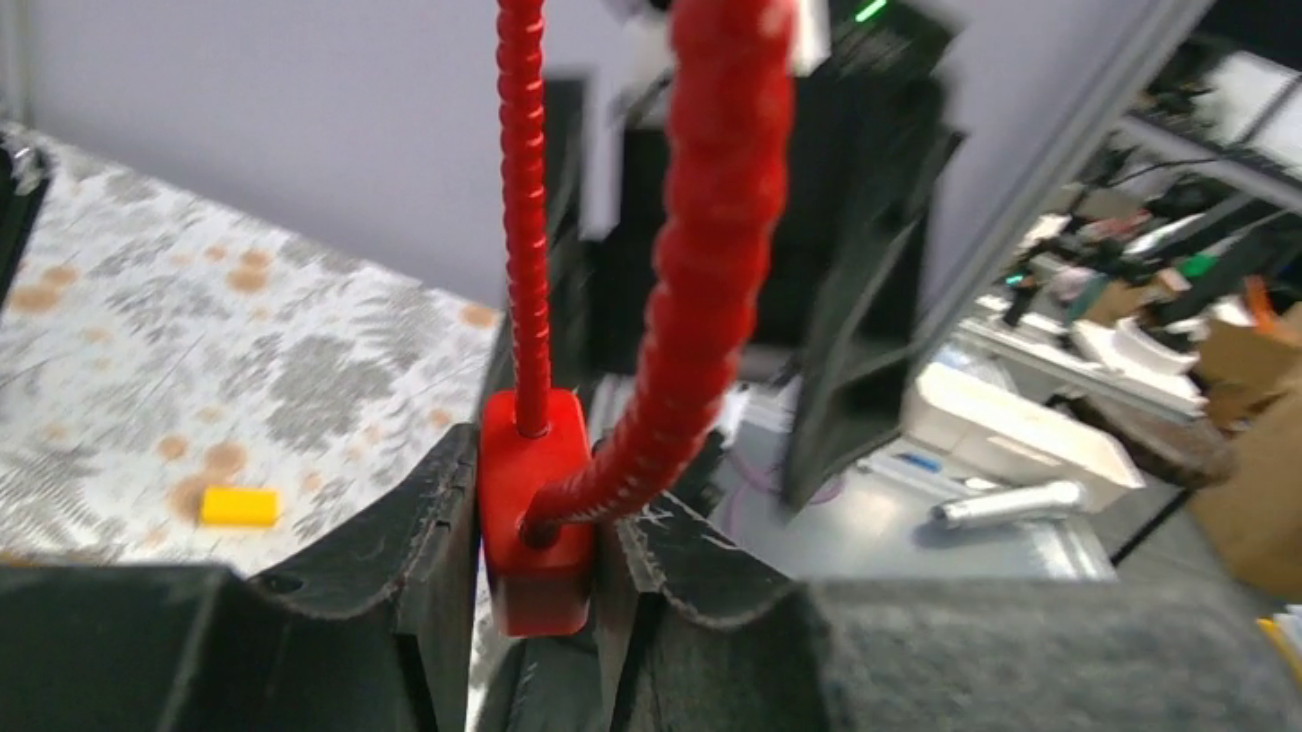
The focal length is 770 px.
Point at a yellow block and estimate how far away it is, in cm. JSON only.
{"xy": [232, 506], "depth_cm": 54.1}
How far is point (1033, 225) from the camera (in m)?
0.710
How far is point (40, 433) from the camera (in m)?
0.553
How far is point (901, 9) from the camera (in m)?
0.266
